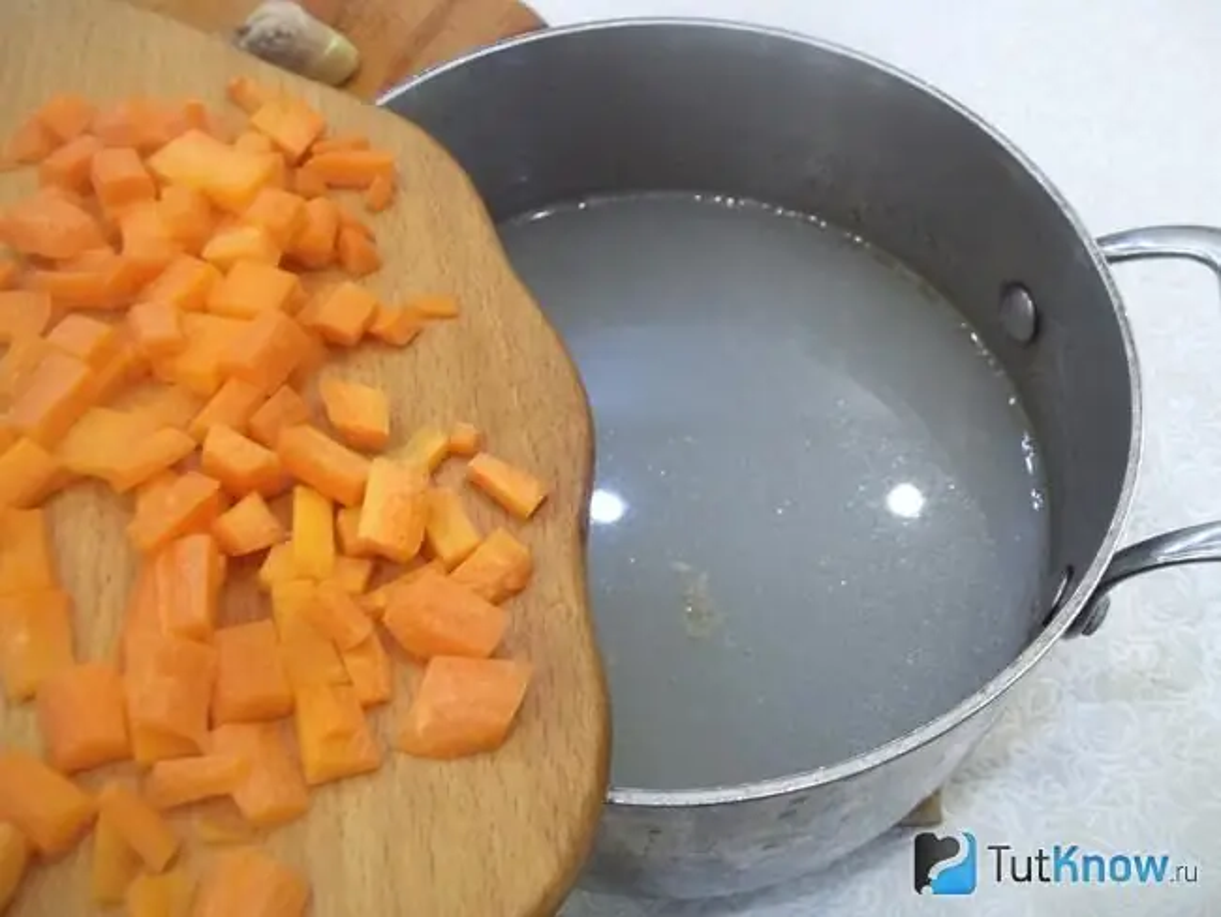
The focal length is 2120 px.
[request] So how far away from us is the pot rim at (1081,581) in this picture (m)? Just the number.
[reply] 0.574
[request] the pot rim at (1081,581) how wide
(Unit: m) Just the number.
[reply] 0.185
